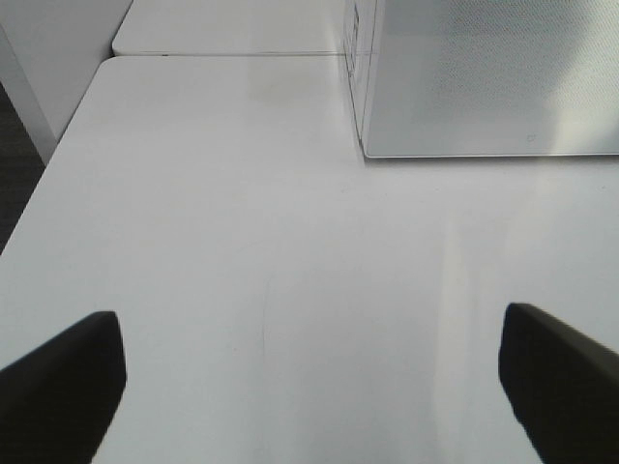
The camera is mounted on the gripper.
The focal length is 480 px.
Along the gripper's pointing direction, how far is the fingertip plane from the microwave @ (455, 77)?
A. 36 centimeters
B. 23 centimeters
A
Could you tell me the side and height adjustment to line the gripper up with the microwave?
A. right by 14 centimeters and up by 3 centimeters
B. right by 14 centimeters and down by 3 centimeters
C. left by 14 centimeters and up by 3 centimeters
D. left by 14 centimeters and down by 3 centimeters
A
